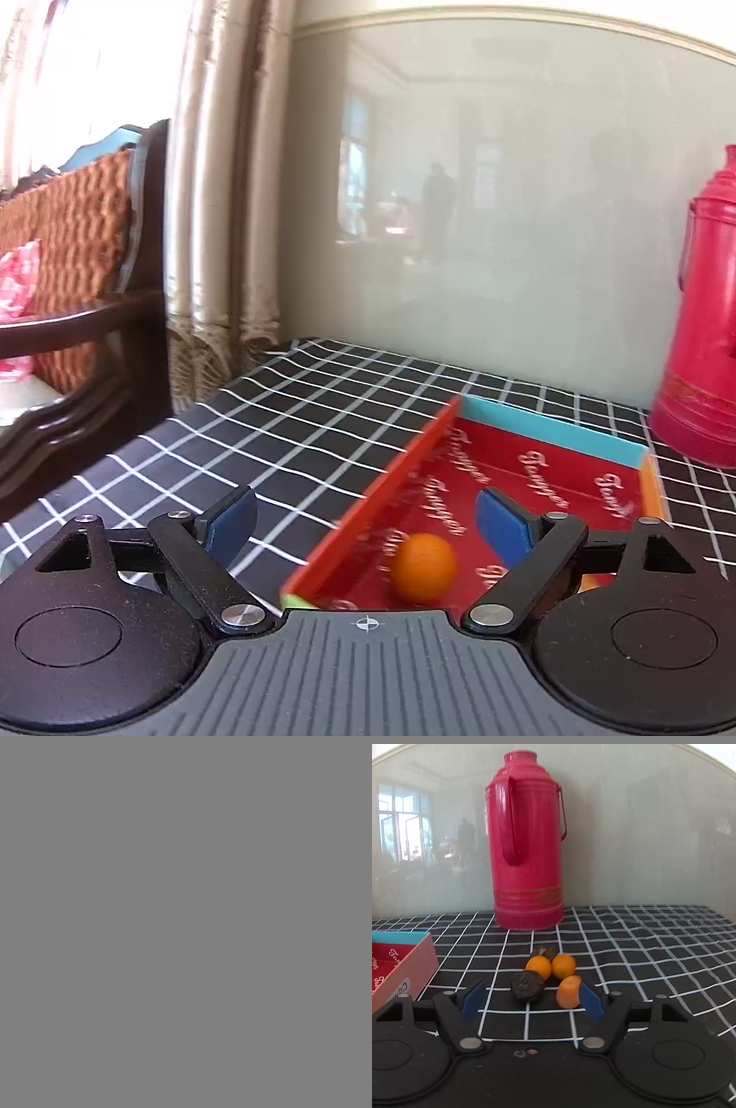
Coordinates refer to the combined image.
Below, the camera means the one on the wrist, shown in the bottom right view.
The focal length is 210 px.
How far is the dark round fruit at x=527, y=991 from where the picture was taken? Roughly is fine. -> 21 cm or so.
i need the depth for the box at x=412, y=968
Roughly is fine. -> It's roughly 20 cm from the lens.
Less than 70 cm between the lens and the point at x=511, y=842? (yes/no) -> Yes
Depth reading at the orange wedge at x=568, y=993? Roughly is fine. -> Estimated at 20 cm.
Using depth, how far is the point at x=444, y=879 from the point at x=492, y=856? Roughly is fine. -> Close to 19 cm.
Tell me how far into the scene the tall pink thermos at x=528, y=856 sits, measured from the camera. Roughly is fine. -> About 34 cm from the camera.
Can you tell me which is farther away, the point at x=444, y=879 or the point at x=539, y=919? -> The point at x=444, y=879 is deeper.
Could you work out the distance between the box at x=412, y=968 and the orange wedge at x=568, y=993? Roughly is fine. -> roughly 18 cm
